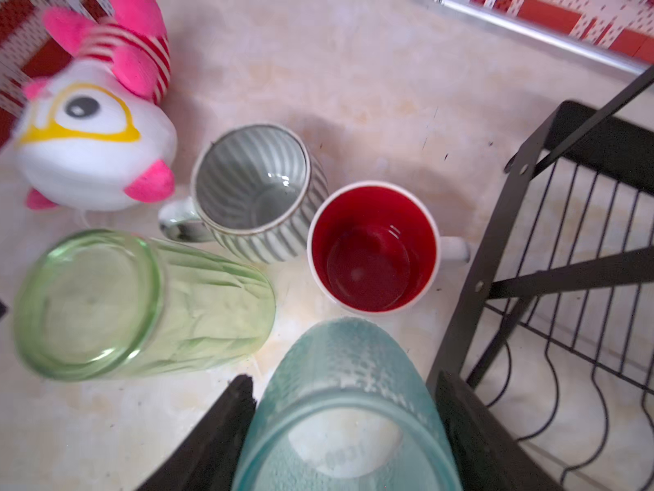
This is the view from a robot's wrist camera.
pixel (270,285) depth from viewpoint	26 centimeters
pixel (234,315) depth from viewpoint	18 centimeters
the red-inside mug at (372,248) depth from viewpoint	24 centimeters
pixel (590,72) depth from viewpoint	28 centimeters
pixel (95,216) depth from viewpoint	29 centimeters
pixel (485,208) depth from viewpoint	25 centimeters
